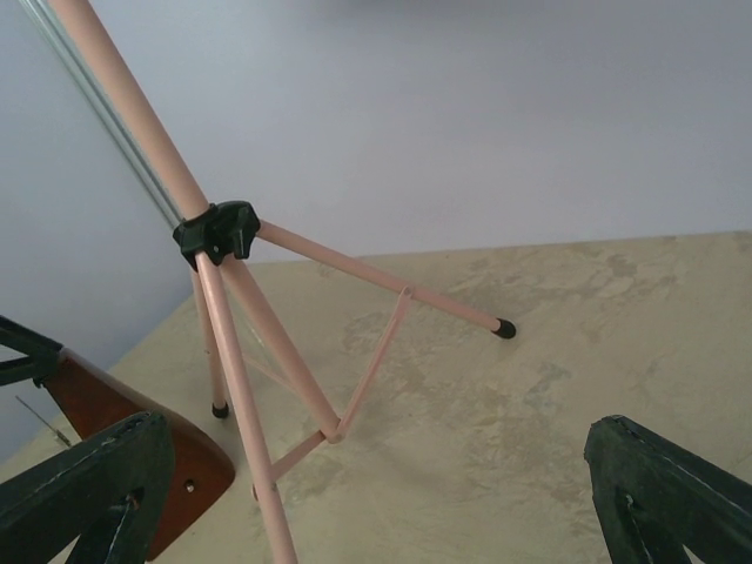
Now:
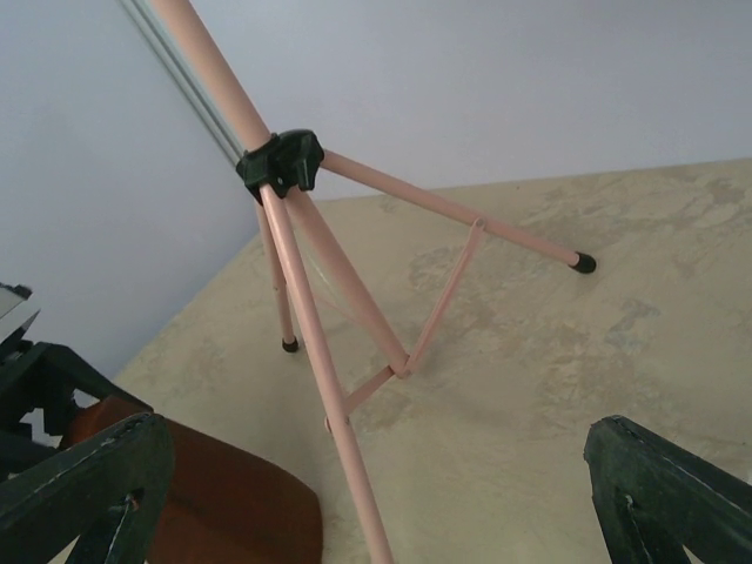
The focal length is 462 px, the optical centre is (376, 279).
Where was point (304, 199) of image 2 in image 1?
[240, 266]
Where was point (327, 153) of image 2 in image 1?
[263, 223]
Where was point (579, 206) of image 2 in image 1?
[501, 275]
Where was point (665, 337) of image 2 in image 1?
[576, 398]
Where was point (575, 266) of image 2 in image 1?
[496, 331]
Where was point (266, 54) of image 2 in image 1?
[209, 123]
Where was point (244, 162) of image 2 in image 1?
[181, 230]
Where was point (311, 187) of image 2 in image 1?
[246, 255]
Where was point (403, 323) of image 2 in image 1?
[336, 387]
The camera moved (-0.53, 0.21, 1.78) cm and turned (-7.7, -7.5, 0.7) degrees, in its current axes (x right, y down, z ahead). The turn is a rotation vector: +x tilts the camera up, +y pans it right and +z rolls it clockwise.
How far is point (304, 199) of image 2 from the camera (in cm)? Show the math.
Match in image 1: (240, 266)
Lens distortion: small
Without the rotation = (240, 266) rotated by (7.7, 7.5, -0.7) degrees = (302, 206)
Shift in y = 206 − 199 = 7 px, too small to triangulate
Depth by eye ≈ 31.0 cm
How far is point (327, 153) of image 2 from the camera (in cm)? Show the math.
Match in image 1: (263, 223)
Lens distortion: small
Without the rotation = (263, 223) rotated by (7.7, 7.5, -0.7) degrees = (322, 162)
Shift in y = 162 − 153 = 9 px, too small to triangulate
Depth by eye ≈ 31.5 cm
